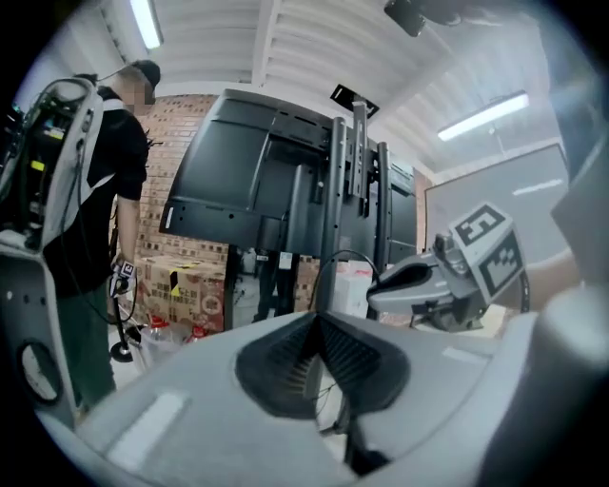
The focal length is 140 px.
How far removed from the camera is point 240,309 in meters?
0.65

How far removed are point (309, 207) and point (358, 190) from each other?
0.18 metres

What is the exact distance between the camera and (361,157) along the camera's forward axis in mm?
487

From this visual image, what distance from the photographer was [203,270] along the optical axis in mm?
681

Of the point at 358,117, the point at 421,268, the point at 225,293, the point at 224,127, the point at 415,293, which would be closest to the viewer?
the point at 415,293

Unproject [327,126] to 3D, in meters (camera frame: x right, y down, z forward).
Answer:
(0.067, -0.421, 0.439)

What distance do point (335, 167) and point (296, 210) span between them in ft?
0.57

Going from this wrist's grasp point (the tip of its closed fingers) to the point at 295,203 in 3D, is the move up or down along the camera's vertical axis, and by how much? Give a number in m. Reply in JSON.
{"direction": "up", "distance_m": 0.177}

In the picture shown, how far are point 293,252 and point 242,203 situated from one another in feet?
0.70

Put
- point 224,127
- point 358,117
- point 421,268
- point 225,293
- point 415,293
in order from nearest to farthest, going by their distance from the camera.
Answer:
point 415,293 < point 421,268 < point 224,127 < point 358,117 < point 225,293

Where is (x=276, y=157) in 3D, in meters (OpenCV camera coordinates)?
(-0.114, -0.295, 0.449)

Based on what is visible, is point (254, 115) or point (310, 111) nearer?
point (254, 115)

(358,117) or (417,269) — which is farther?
(358,117)

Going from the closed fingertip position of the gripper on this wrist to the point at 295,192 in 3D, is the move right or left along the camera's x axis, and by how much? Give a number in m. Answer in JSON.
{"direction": "left", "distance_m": 0.052}

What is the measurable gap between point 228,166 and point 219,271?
594 millimetres

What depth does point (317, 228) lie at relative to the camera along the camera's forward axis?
1.480 ft

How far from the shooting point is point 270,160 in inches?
17.41

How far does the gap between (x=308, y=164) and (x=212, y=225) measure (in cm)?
36.7

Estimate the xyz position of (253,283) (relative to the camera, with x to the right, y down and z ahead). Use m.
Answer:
(-0.277, 0.207, 0.676)

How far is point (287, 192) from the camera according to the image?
0.46 m

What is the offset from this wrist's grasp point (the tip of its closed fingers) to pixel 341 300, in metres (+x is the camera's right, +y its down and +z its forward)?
(0.211, 0.343, 0.826)

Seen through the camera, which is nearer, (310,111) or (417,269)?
(417,269)

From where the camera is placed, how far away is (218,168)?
15.05 inches

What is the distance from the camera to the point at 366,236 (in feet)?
1.75

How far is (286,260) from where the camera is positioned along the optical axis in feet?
2.42

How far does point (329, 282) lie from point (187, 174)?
0.54 metres

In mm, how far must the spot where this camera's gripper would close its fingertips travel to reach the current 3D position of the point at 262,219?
345
